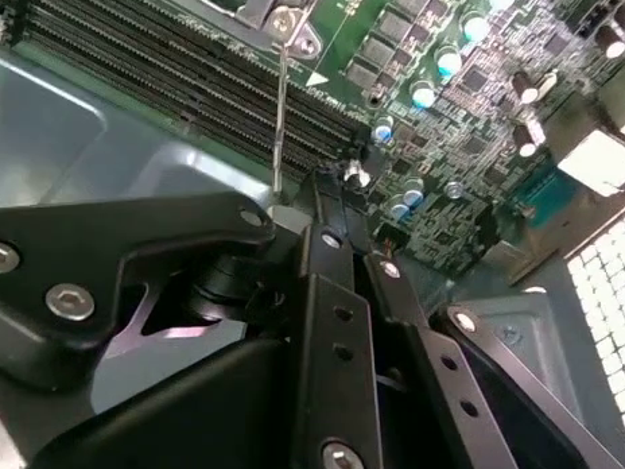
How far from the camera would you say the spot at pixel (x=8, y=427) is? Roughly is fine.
~6 centimetres
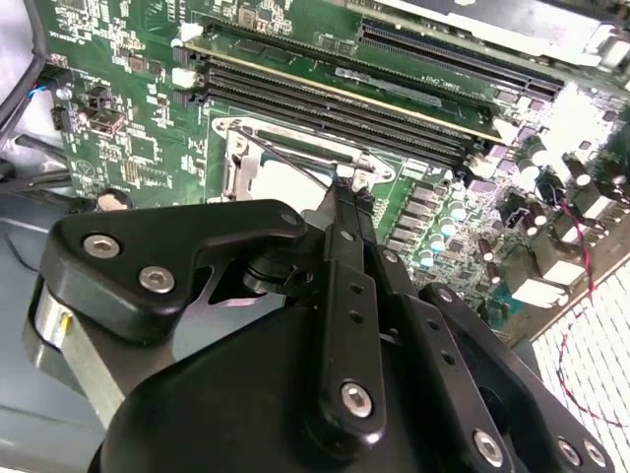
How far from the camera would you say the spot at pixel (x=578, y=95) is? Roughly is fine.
~17 centimetres
